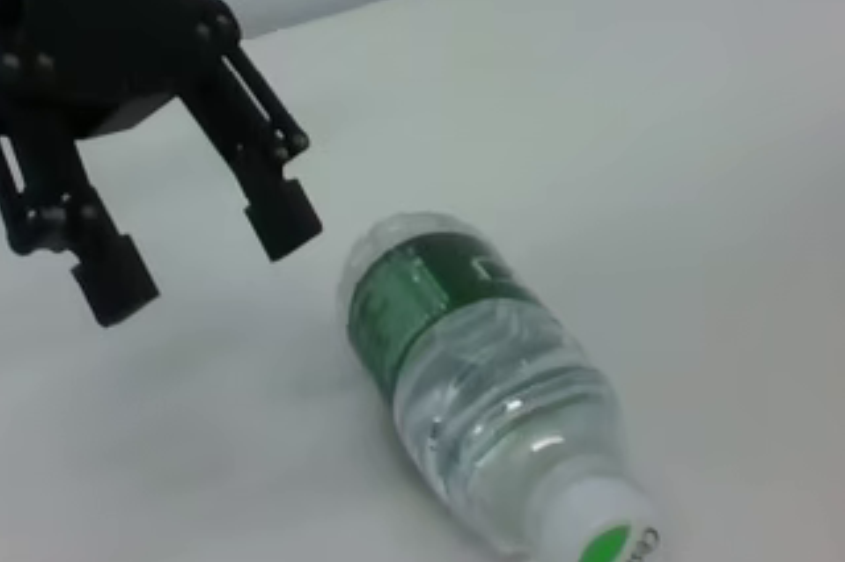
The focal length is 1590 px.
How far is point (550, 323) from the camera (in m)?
0.479
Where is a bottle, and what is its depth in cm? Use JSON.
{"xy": [505, 412], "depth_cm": 44.1}
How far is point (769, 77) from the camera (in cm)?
73.7
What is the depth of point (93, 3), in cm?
42.6
